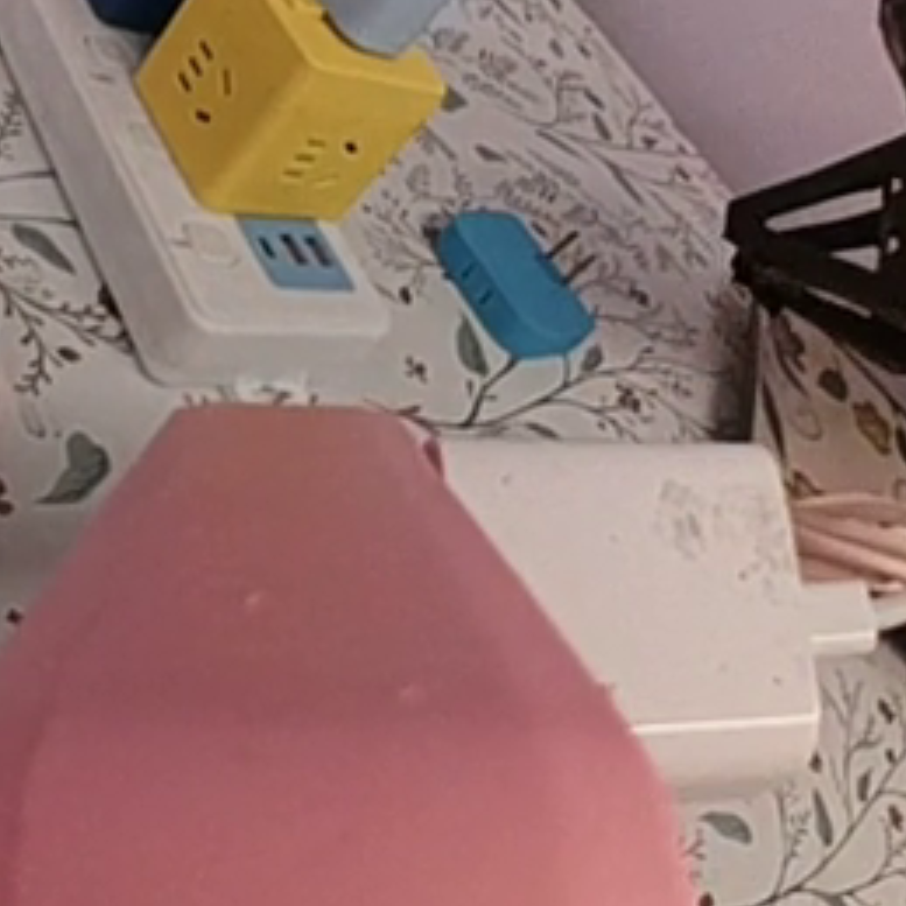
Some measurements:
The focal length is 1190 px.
If the goal is to get the white power strip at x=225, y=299 farther from the photo's vertical midline, should I tap its left or right side?
right

To have a horizontal scan of the image reach the blue plug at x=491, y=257 only after the white power strip, should it begin at the right or left edge?
left

